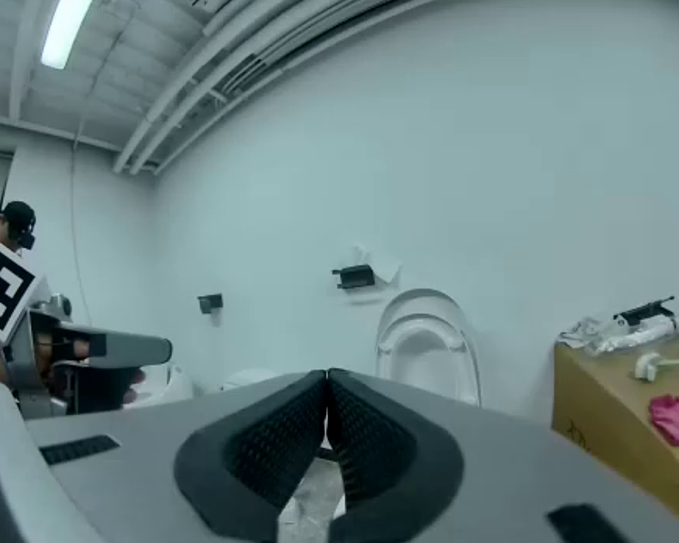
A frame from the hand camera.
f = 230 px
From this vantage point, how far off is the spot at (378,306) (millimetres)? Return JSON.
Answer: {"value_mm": 1097}
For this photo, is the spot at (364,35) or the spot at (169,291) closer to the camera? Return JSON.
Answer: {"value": "spot at (364,35)"}
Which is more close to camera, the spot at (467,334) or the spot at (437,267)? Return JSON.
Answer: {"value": "spot at (467,334)"}
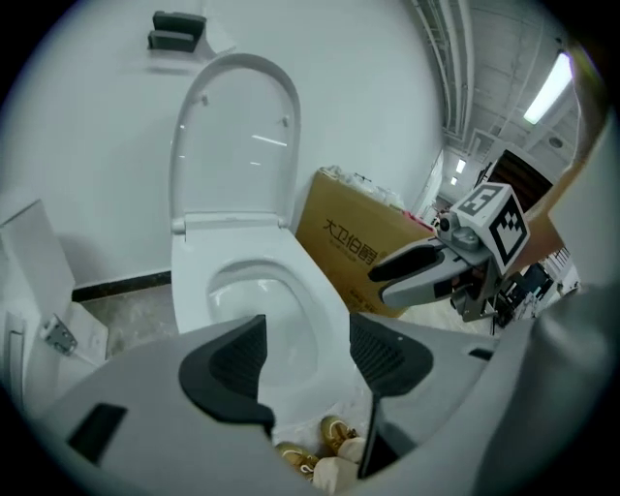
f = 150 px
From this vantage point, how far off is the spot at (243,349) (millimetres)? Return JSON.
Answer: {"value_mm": 64}
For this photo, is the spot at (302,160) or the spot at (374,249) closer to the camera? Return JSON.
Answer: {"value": "spot at (374,249)"}
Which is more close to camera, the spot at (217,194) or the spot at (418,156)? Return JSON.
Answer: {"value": "spot at (217,194)"}
